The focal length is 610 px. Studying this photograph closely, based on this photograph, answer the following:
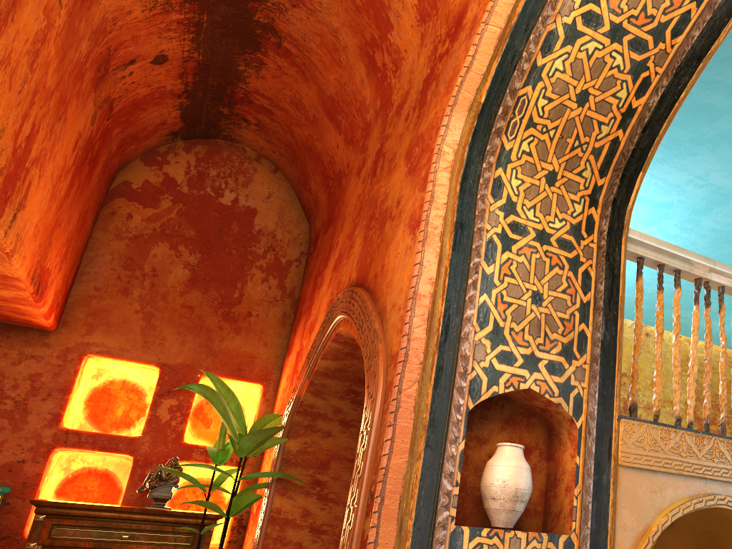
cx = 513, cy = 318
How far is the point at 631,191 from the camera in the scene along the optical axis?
3566mm

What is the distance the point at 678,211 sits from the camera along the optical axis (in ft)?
19.7

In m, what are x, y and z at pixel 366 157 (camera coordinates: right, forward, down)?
(-1.27, 5.19, -1.37)

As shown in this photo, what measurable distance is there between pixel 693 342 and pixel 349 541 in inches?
89.9

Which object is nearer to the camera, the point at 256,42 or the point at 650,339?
the point at 256,42

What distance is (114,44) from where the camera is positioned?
15.1 ft

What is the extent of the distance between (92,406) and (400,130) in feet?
15.4

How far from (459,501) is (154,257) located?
16.5ft

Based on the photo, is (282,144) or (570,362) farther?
(282,144)

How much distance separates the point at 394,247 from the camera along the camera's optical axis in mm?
3664

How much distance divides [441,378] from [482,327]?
332 millimetres

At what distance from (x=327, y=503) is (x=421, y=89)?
3.56 m

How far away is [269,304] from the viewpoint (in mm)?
6740

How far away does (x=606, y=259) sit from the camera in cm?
345

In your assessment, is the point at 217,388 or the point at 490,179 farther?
the point at 217,388

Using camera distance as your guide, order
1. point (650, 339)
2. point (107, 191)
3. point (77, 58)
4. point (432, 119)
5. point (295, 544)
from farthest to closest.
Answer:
point (650, 339) → point (107, 191) → point (295, 544) → point (77, 58) → point (432, 119)

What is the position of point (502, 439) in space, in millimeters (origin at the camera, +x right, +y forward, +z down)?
(-44, 3152, 631)

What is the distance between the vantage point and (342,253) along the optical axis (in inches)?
202

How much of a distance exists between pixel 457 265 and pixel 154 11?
3.67m

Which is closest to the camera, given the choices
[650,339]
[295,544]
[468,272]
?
[468,272]

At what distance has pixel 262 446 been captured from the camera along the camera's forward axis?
17.4ft

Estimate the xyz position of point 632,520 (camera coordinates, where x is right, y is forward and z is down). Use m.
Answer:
(0.64, 3.13, 1.04)

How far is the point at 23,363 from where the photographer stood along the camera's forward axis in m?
5.54
